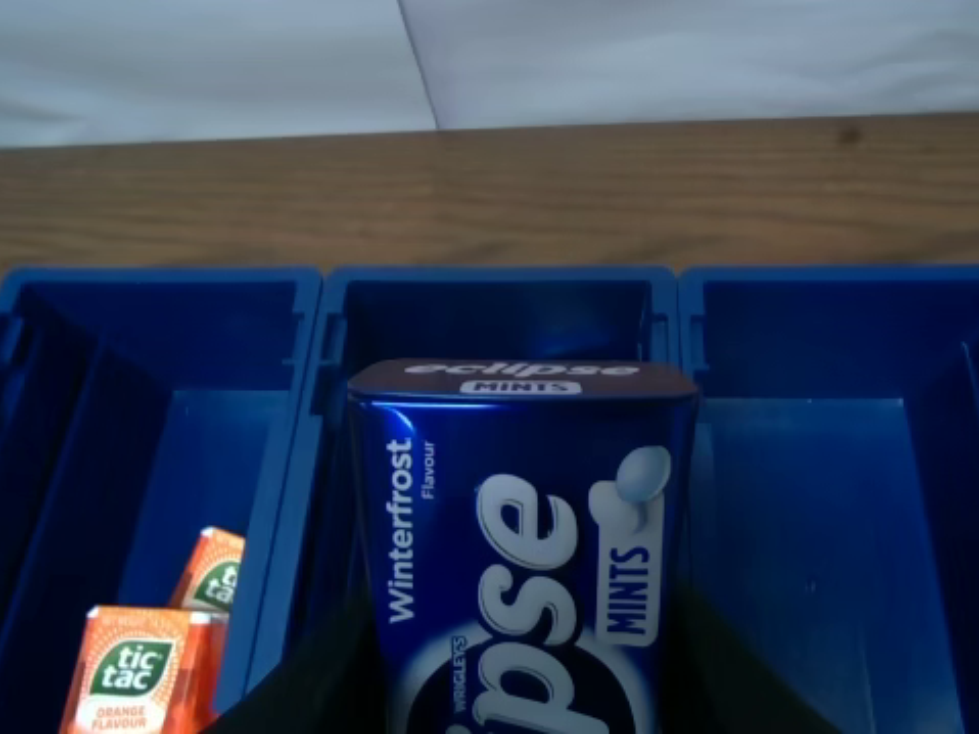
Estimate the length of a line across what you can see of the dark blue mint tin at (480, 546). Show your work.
Real size: about 3.3 cm
Endpoints: (366, 546), (675, 546)
Apparent size = 675 - 366 = 309 px
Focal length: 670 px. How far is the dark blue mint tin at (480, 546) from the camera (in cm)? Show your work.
Depth = focal length * real size / apparent size = 670 * 3.3 / 309 = 7.2 cm
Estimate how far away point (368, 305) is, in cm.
20.0
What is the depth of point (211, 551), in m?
0.212
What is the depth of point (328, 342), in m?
0.187
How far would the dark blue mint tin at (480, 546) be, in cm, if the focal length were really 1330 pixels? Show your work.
Depth = focal length * real size / apparent size = 1330 * 3.3 / 309 = 14.2 cm
